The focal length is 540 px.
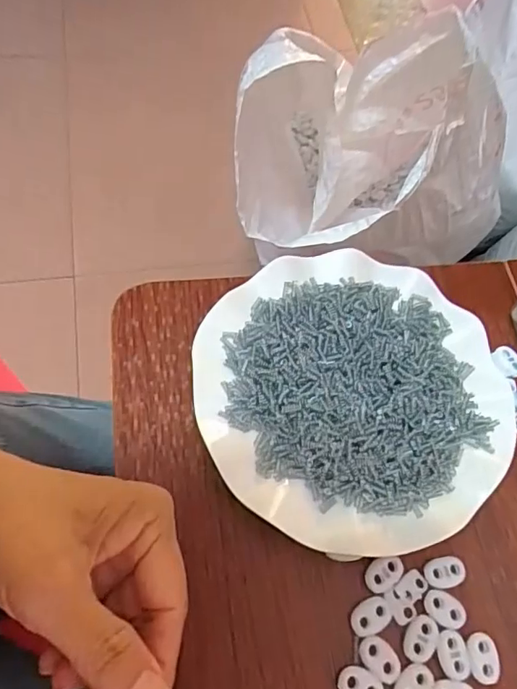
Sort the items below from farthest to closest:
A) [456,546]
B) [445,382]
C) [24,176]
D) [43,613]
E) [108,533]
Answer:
[24,176] > [445,382] > [456,546] > [108,533] > [43,613]

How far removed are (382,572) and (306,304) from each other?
162 mm

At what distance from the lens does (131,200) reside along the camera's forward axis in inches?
61.02

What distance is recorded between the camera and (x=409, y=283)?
0.352m

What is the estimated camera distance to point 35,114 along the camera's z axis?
4.371 ft

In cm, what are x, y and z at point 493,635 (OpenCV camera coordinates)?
(12.4, 15.3, 27.9)

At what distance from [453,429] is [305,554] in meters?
0.112

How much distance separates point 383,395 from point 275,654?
0.498 feet

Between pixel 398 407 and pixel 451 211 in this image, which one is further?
pixel 451 211

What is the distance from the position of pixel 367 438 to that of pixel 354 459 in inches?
0.60

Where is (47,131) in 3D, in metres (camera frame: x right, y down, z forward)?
(-0.536, -0.542, 1.375)

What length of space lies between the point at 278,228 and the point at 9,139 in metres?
1.180

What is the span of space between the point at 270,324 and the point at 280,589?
150mm

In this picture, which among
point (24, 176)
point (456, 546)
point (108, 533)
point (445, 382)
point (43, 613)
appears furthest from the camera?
point (24, 176)

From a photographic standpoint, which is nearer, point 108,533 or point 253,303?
point 108,533

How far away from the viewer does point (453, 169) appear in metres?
0.529

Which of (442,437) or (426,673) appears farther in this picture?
(442,437)

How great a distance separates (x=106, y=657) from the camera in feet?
0.604

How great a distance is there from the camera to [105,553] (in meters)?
0.211

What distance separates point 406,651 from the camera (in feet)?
0.893

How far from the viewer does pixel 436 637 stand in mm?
275

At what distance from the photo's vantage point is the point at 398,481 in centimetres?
29.6

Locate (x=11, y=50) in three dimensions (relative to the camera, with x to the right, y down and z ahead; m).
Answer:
(-0.535, -0.638, 1.177)
